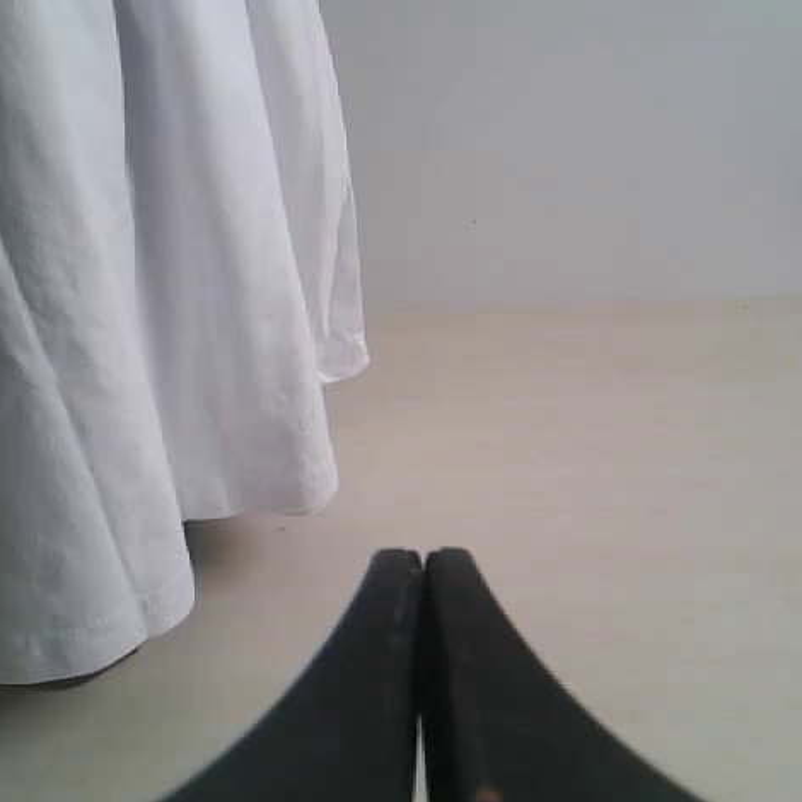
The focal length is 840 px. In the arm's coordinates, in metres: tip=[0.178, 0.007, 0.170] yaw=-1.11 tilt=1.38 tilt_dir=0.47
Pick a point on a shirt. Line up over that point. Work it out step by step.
Shirt: pixel (65, 342)
Spot straight below the gripper: below the picture
Offset right in the picture ≈ -0.104 m
Offset up in the picture ≈ 0.135 m
Picture right, in the arm's axes = (cos(yaw), sin(yaw)) = (cos(-1.11), sin(-1.11)) = (0.445, -0.896)
Picture up, in the arm's axes = (-sin(yaw), cos(yaw)) = (0.896, 0.445)
Move = offset right × picture right + offset up × picture up = -0.104 × (0.445, -0.896) + 0.135 × (0.896, 0.445) = (0.075, 0.153) m
New position = tip + move = (0.178, 0.007) + (0.075, 0.153) = (0.253, 0.160) m
Length of the move = √(0.075² + 0.153²) = 0.170 m
Lined up to begin with (within 0.02 m)? 0.170 ≥ 0.02, so no
